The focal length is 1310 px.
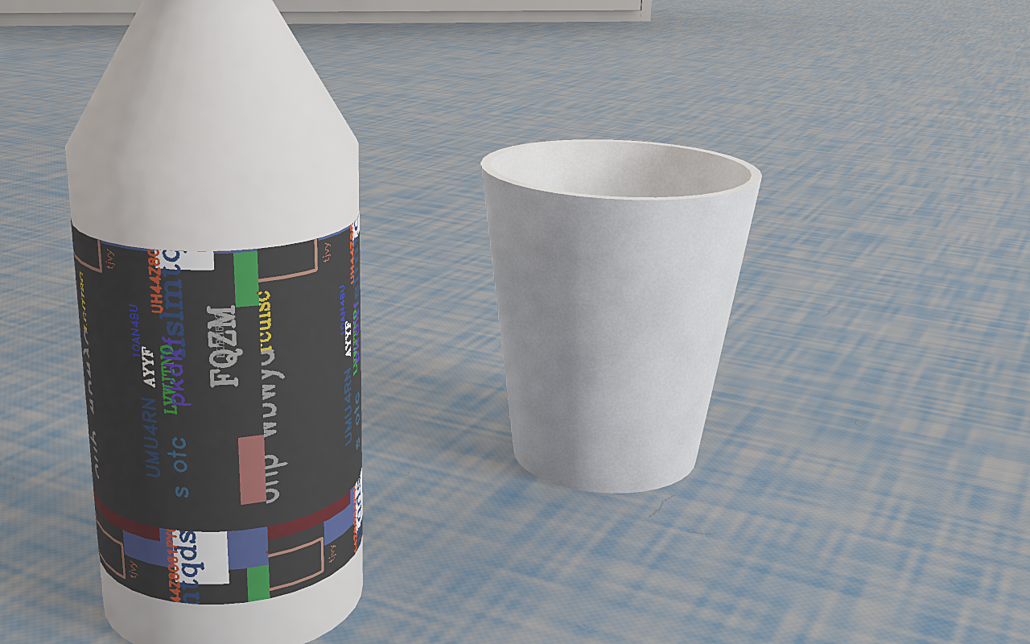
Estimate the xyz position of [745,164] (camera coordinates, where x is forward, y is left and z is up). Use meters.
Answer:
(0.399, -0.070, 0.048)

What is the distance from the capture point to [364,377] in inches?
18.76

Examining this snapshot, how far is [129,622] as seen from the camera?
30.9cm

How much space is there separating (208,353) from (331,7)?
1315mm

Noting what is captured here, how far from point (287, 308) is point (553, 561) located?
11.4 cm

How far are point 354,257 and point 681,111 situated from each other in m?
0.772

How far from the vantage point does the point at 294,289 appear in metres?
0.283

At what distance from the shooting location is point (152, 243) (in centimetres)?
27.3

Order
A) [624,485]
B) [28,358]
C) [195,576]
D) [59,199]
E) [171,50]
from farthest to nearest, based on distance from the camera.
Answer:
1. [59,199]
2. [28,358]
3. [624,485]
4. [195,576]
5. [171,50]

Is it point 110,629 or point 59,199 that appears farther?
point 59,199

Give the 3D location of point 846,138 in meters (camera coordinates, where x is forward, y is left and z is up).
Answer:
(0.952, -0.242, 0.134)

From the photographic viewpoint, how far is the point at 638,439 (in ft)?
1.266

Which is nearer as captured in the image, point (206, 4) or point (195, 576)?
point (206, 4)

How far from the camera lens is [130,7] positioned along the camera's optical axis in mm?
1461

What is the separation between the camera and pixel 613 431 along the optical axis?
384 millimetres

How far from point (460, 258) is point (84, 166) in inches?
14.03

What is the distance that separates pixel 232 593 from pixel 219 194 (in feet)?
0.307

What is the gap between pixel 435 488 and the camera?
39.3 cm

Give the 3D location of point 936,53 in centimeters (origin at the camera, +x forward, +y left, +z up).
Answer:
(144.6, -46.6, 29.7)

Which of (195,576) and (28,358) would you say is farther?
(28,358)

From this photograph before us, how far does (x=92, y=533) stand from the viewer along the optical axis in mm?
361

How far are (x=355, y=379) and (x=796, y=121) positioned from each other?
2.513ft

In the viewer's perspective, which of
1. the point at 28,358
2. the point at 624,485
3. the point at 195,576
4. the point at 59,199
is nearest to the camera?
the point at 195,576
